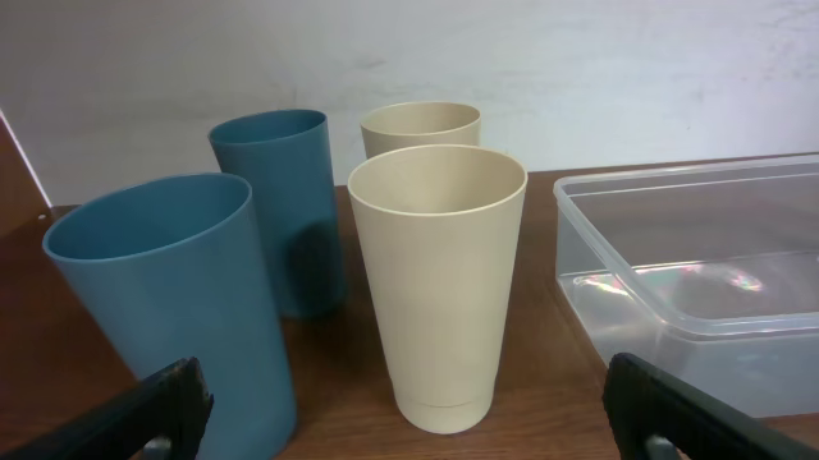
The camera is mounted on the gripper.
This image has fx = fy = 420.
**Identify whether the blue cup at pixel <271, 145> is left or right of the gripper in the image. Return JSON.**
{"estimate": "left"}

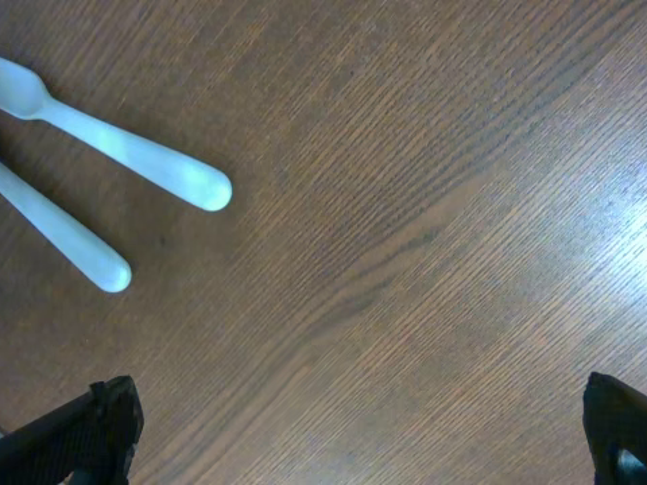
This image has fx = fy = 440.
**Identify whether the fork at pixel <14, 92> is left or right of the gripper in the image. Return JSON.**
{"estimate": "left"}

